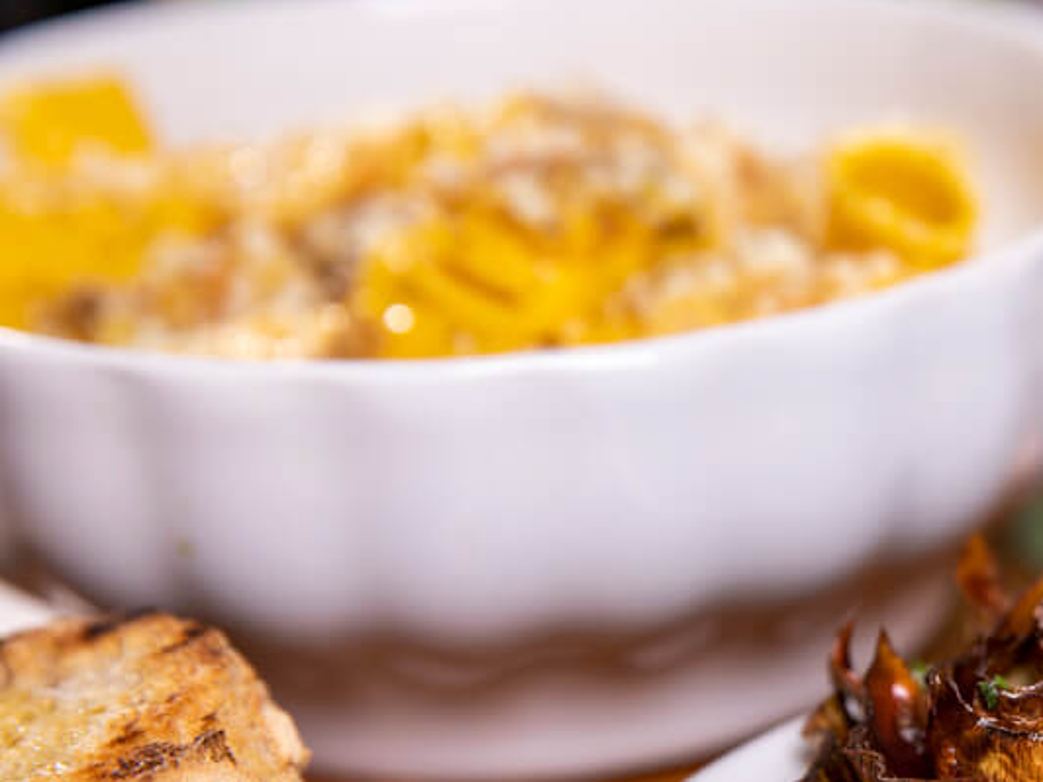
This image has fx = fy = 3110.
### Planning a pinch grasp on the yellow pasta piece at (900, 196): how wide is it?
About 0.023 m

